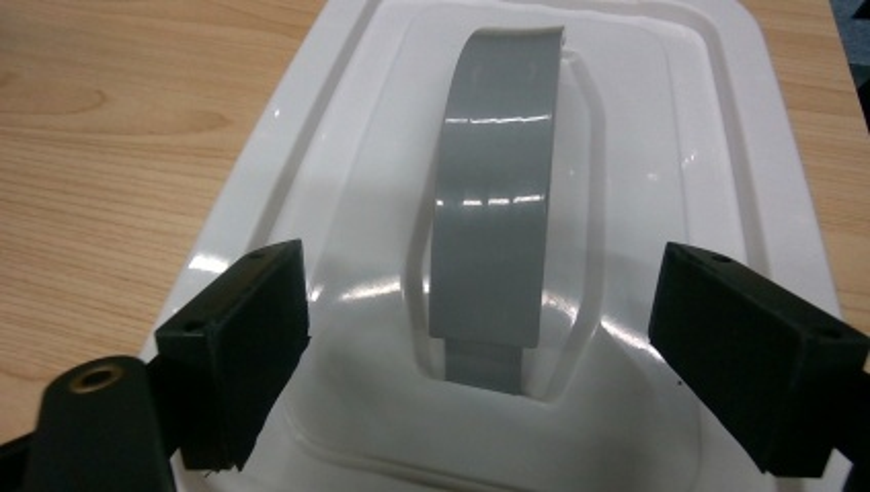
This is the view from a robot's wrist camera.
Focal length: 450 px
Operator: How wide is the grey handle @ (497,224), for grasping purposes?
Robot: 2.4cm
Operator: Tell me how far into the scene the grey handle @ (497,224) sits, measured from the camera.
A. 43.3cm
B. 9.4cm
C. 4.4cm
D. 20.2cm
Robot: B
